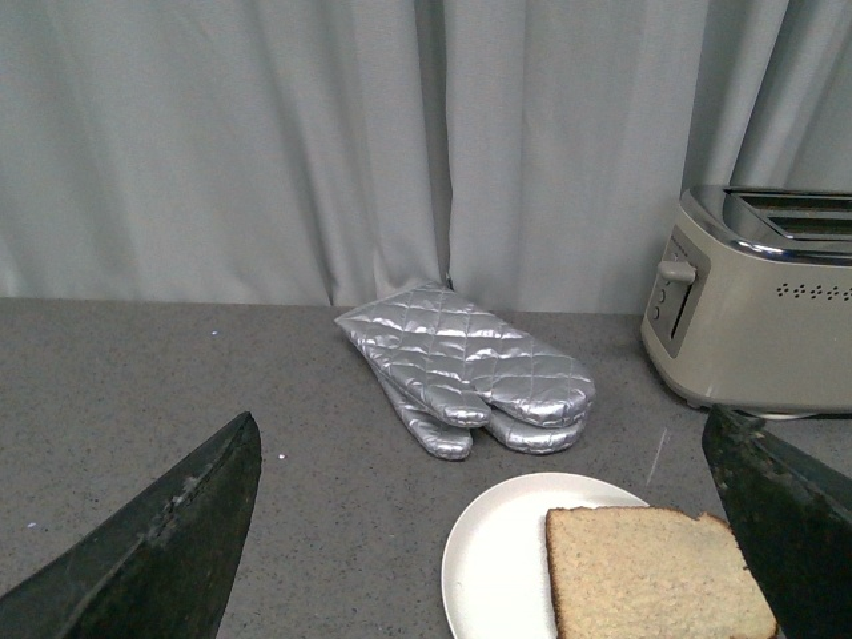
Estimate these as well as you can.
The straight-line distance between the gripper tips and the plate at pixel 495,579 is 13 inches.
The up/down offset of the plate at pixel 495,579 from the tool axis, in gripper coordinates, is 11 inches down.
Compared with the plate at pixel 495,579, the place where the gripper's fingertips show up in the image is higher.
